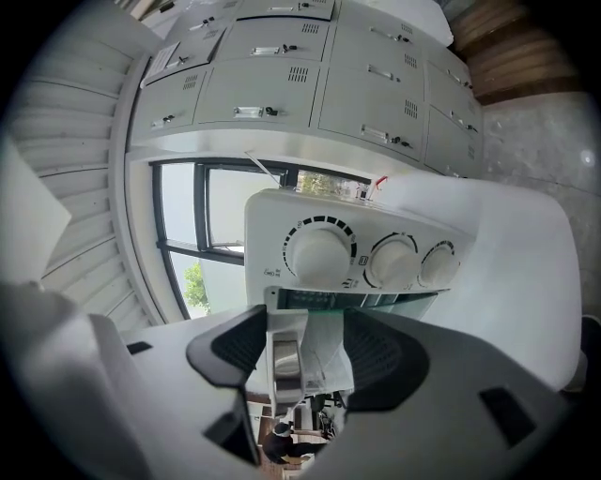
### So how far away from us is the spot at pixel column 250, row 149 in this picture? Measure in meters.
0.703 metres.

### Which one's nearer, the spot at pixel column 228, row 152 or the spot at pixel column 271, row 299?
The spot at pixel column 271, row 299.

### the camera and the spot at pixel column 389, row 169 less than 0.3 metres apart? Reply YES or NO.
NO.

